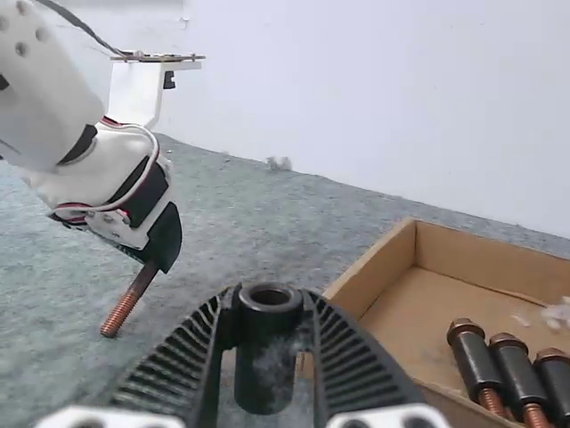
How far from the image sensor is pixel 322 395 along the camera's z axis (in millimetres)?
82

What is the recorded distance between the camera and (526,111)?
1.140 feet

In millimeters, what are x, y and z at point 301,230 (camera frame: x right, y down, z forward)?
(7, 15, 370)

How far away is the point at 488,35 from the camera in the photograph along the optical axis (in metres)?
0.346

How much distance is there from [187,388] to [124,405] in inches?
0.47

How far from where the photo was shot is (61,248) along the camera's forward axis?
0.333 meters

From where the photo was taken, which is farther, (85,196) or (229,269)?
(229,269)

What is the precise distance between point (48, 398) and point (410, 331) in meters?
0.199

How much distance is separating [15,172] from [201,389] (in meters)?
0.528

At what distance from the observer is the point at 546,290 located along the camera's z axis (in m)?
0.259

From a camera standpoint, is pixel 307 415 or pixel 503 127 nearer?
pixel 307 415

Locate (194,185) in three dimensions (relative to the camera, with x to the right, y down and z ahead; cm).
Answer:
(-11.6, -3.5, 47.1)

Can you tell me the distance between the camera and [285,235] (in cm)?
36.0

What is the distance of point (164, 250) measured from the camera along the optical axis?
9.22 inches

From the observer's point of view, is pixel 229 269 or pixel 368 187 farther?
pixel 368 187

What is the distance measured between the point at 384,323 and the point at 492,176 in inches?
8.39

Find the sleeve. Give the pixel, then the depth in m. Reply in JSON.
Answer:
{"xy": [265, 358], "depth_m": 0.113}

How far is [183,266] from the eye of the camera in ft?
1.025
